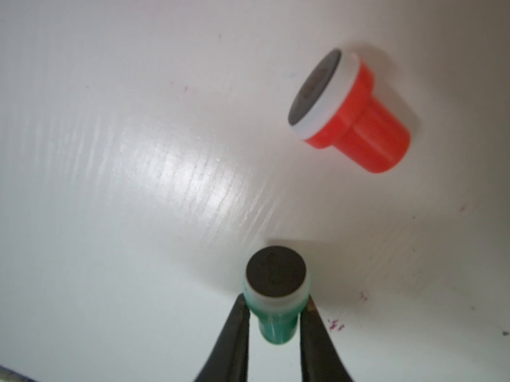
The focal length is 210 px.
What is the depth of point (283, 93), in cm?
7.8
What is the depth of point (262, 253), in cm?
9.7
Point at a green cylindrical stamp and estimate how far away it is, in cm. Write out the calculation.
Position in the image: (266, 276)
Edge pixels: (243, 289), (307, 300)
Span in the image = √((307 − 243)² + (300 − 289)²) = 65 px
Actual span ≈ 2.6 cm
Depth = focal length × actual span / span in the image = 210 × 2.6 / 65 = 8.4 cm
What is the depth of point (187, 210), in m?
0.093
